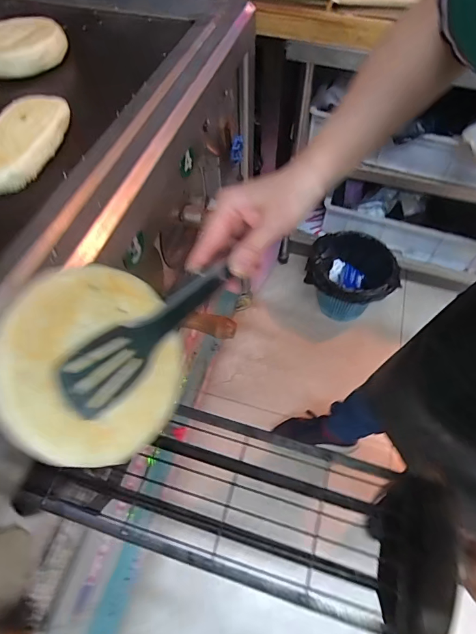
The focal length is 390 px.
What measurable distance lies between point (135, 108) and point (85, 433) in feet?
1.30

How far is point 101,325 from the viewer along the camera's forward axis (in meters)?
0.24

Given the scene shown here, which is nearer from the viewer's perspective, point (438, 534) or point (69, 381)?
point (69, 381)

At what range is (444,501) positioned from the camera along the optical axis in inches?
18.19

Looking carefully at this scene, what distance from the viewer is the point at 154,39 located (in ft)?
1.99

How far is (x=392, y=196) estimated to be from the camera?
1.26 m

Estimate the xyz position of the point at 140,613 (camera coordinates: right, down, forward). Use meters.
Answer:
(-0.231, 0.704, 0.980)

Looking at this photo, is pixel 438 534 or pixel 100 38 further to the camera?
pixel 100 38

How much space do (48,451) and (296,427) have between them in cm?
93.0

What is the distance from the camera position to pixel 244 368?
1.31 meters

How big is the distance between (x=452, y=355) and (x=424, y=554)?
0.29 metres

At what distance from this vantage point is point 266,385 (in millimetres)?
1284

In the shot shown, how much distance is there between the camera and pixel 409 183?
1100mm

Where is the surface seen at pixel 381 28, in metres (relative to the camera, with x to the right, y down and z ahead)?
(0.316, -0.636, 0.836)

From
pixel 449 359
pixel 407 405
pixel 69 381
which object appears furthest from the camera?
pixel 407 405

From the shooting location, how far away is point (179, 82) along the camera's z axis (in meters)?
0.51

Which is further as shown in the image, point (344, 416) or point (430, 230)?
point (430, 230)

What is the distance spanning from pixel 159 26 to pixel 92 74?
0.14 m

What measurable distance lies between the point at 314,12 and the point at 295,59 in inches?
3.73

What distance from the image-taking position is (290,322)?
4.709 ft

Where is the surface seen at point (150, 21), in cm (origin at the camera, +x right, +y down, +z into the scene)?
(-13.9, -46.9, 60.6)

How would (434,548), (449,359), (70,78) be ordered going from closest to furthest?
(434,548)
(70,78)
(449,359)

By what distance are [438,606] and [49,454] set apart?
0.43 meters
